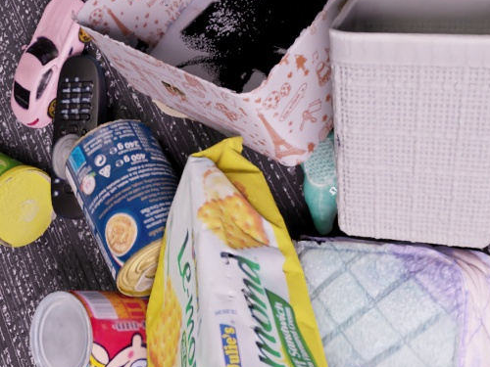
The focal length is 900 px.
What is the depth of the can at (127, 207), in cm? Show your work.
Opposite edges: (79, 139), (150, 292)
Physical size ≈ 12.4 cm
Apparent size = sqrt((150 - 79)^2 + (292 - 139)^2) = 169 px
Distance = focal length * physical size / apparent size = 900 * 12.4 / 169 = 66.0 cm
